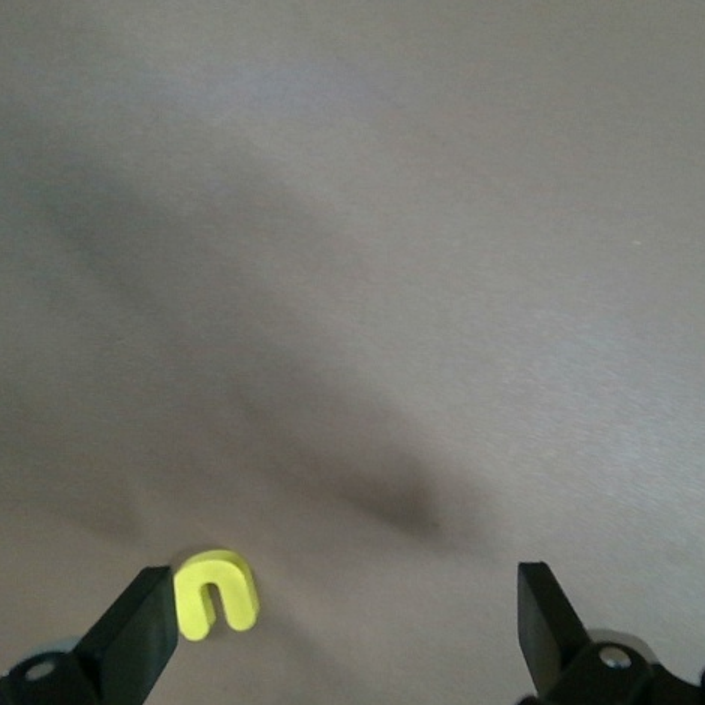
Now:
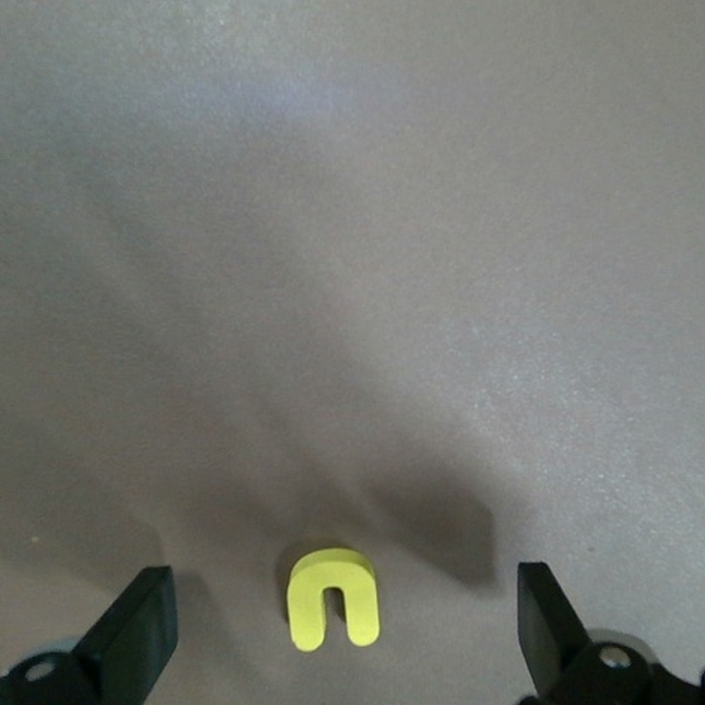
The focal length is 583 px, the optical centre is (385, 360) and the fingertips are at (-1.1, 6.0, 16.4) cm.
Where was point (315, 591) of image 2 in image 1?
[195, 587]
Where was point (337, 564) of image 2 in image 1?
[212, 563]
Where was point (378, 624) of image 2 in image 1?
[255, 611]
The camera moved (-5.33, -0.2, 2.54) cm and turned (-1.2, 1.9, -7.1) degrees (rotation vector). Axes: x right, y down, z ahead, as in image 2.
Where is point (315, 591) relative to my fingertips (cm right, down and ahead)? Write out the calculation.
In image 1: (195, 587)
Lens distortion: small
Without the rotation = (195, 587) rotated by (1.2, -1.9, 7.1) degrees = (149, 549)
Disparity in x = 149 − 315 = -166 px
Pixels from centre = 149 − 385 = -236 px
Depth = (focal length × move right − pixels from centre × move ahead) ÷ disparity = (583 × (-5.33) − (-236) × 2.54) ÷ (-166) = (-3107.39 − (-599.44)) ÷ (-166) = -2507.95 ÷ (-166) = 15.1 cm
Right of the camera = (x − centre x) × depth ÷ focal length = (315 − 385) × 15.1 ÷ 583 = -1.8 cm
Down from the camera = (y − centre y) × depth ÷ focal length = (591 − 360) × 15.1 ÷ 583 = 6.0 cm
Offset = (right, down, depth) − fingertips = (-1.8, 6.0, 15.1) − (-1.1, 6.0, 16.4) = (-0.7, 0.0, -1.3) cm
Between the fingers? yes
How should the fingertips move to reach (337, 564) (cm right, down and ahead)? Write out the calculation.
In image 1: (212, 563)
Lens distortion: small
Without the rotation = (212, 563) rotated by (1.2, -1.9, 7.1) degrees = (169, 527)
Disparity in x = 169 − 337 = -168 px
Pixels from centre = 169 − 385 = -216 px
Depth = (focal length × move right − pixels from centre × move ahead) ÷ disparity = (583 × (-5.33) − (-216) × 2.54) ÷ (-168) = (-3107.39 − (-548.64)) ÷ (-168) = -2558.75 ÷ (-168) = 15.2 cm
Right of the camera = (x − centre x) × depth ÷ focal length = (337 − 385) × 15.2 ÷ 583 = -1.3 cm
Down from the camera = (y − centre y) × depth ÷ focal length = (564 − 360) × 15.2 ÷ 583 = 5.3 cm
Offset = (right, down, depth) − fingertips = (-1.3, 5.3, 15.2) − (-1.1, 6.0, 16.4) = (-0.2, -0.7, -1.2) cm
Between the fingers? yes
